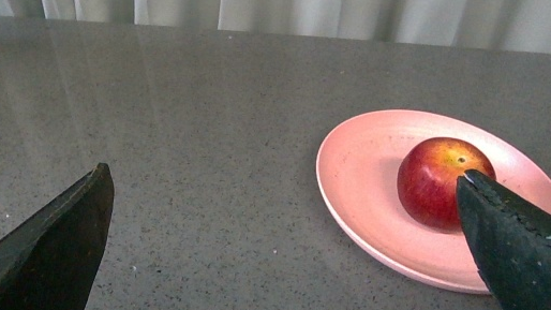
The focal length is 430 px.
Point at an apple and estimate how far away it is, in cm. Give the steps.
Position in the image: (435, 176)
Endpoints: (414, 217), (468, 142)
Size in pixels = √((468 - 414)² + (217 - 142)²) = 92 px
Real size ≈ 8.1 cm
Distance from the camera = focal length × real size / size in pixels = 430 × 8.1 / 92 = 37.9 cm
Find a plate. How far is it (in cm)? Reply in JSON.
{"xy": [360, 183], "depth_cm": 42.8}
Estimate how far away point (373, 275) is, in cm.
34.5
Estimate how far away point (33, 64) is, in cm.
64.5
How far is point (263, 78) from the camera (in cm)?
61.4
